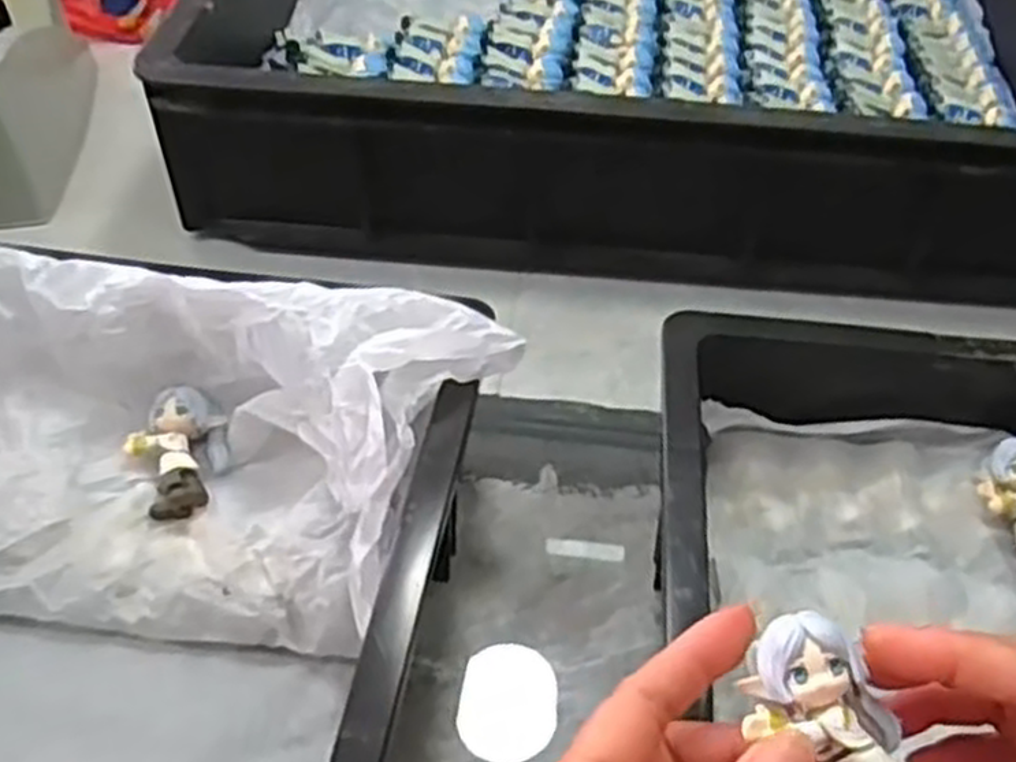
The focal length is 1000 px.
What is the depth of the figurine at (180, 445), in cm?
46.7
